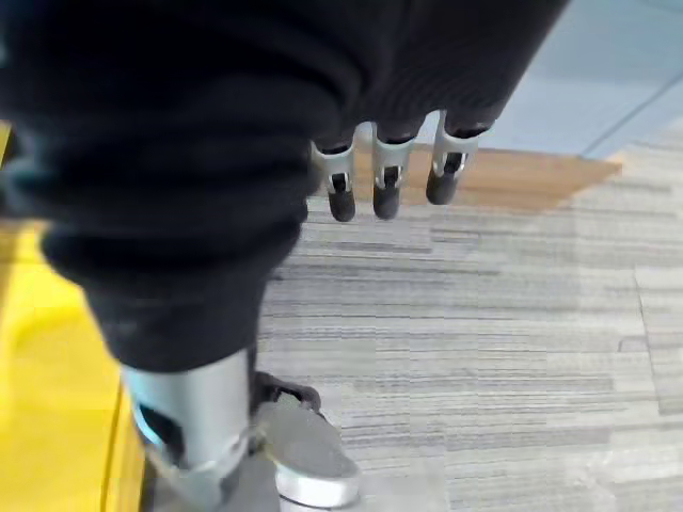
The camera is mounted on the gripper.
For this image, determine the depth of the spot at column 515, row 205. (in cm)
about 69.6cm

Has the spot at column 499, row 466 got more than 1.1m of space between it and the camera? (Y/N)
N

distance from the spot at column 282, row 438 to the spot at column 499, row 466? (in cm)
about 61.6cm

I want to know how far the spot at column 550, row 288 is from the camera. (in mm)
about 707mm

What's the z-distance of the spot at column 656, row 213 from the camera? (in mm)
about 775mm

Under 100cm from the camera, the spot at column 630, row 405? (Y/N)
Y

